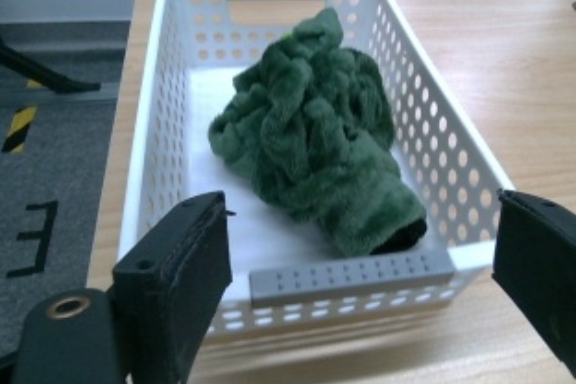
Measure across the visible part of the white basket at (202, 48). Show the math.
Physical size ~ 17.3 cm
Edges: (131, 154), (495, 159)
Size in pixels = sqrt((495 - 131)**2 + (159 - 154)**2) = 364 px
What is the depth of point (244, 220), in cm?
25.2
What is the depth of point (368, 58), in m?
0.269
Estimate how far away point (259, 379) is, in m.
0.197
